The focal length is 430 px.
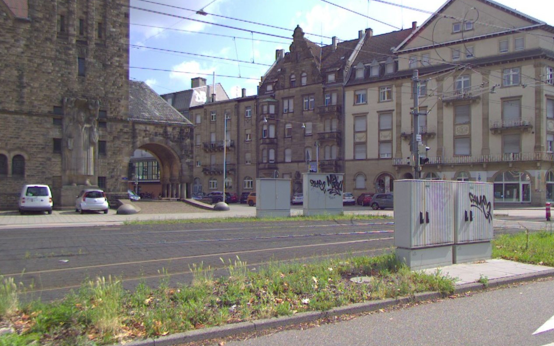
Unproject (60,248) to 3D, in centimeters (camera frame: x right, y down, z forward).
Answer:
(-454, 153, 904)

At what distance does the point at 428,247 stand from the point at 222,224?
966 cm

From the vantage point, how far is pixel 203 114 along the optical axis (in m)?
73.4

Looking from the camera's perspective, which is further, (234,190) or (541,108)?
(234,190)

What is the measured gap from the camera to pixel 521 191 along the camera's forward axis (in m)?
46.1

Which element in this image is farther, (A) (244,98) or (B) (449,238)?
(A) (244,98)

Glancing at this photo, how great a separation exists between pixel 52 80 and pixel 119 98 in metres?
4.76

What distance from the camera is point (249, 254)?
844 centimetres

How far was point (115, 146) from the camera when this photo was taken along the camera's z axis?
34183 millimetres

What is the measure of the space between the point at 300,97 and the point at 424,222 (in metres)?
56.7

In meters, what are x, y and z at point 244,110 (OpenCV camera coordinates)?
(-5.22, -9.57, 69.13)

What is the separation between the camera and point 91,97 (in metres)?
33.0

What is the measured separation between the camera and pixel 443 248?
7.43 metres

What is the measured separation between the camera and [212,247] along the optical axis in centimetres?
947

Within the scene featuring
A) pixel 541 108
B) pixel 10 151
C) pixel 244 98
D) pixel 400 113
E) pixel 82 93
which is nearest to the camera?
pixel 10 151

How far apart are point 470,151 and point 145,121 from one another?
3566 centimetres

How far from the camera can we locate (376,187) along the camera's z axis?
55.8 meters

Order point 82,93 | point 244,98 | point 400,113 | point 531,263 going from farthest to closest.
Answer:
point 244,98 → point 400,113 → point 82,93 → point 531,263

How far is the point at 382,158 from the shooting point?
5507 centimetres

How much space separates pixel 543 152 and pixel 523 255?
147ft

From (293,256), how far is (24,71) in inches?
1209

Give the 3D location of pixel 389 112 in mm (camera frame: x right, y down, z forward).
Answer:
(14347, -7415, 54936)
